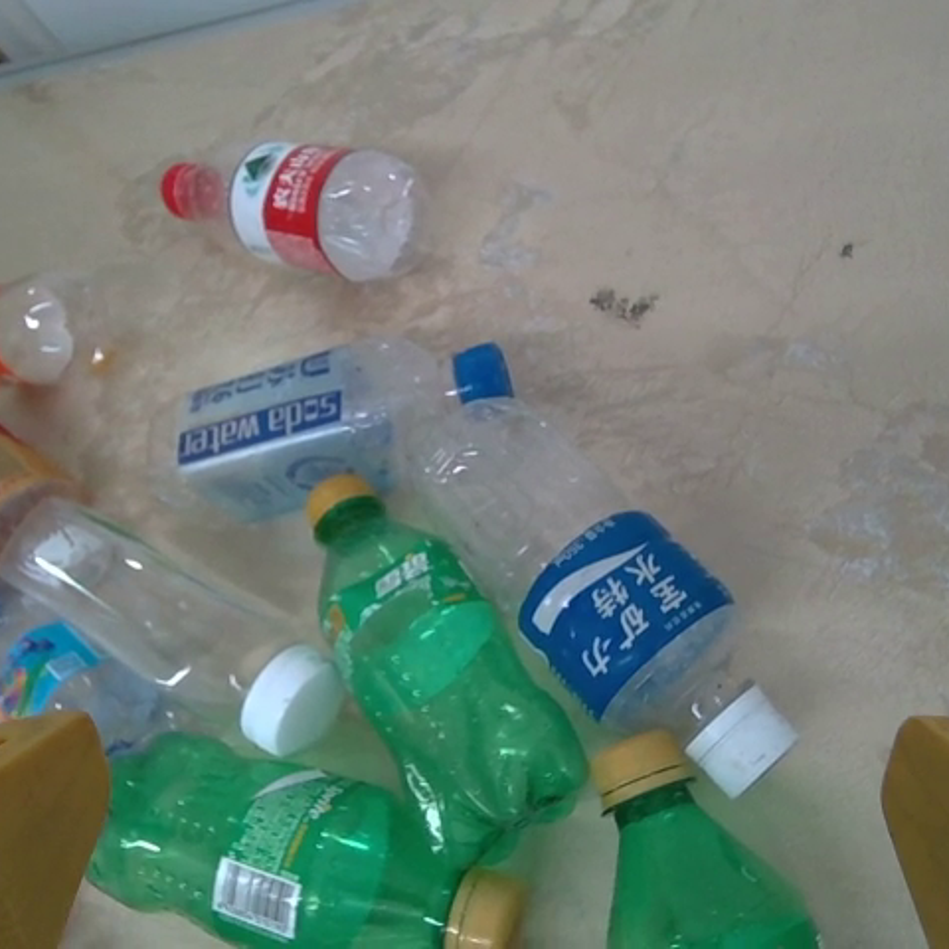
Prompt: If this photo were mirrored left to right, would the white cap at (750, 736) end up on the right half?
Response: No

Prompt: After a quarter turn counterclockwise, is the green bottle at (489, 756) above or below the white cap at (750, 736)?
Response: Below

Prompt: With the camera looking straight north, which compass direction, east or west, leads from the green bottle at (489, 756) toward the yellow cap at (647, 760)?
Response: East

